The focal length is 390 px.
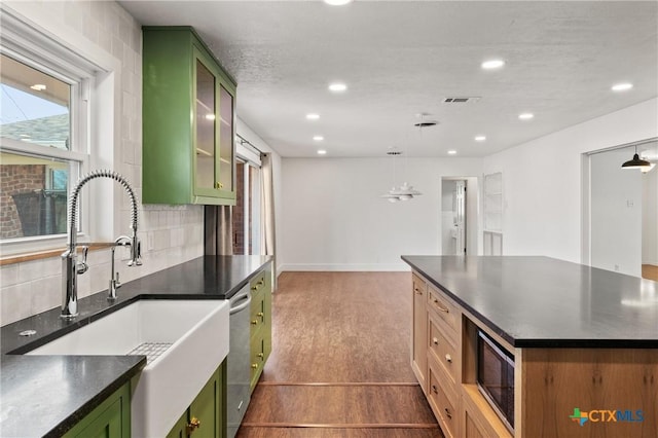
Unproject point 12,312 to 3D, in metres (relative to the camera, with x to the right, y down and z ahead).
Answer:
(-1.15, 0.34, 1.43)

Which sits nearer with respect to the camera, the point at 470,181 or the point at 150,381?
the point at 150,381

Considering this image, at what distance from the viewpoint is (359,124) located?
5316 mm

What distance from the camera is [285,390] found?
9.85 feet

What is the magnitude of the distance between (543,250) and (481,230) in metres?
2.71

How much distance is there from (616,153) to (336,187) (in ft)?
17.0

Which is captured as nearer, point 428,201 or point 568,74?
point 568,74

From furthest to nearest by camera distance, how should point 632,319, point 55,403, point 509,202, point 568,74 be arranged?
point 509,202 > point 568,74 > point 632,319 > point 55,403

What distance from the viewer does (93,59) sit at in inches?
75.0

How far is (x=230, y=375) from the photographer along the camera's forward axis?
207 cm

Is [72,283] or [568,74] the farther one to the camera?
[568,74]

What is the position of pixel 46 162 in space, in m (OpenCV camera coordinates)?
(-1.25, -0.25, 1.74)

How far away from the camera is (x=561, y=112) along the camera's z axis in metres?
4.68

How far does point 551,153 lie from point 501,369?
547cm

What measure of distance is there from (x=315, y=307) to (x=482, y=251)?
5.03m

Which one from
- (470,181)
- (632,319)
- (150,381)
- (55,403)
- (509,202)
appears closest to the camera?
(55,403)

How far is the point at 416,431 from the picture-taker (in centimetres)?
244

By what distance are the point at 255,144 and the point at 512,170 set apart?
482 centimetres

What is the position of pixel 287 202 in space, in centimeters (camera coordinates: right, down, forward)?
(-94, -38, 891)

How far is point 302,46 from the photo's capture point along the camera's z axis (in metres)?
2.74

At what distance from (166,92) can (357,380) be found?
2.52m

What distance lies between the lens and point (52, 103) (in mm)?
1794

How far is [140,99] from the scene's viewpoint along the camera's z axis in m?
2.42
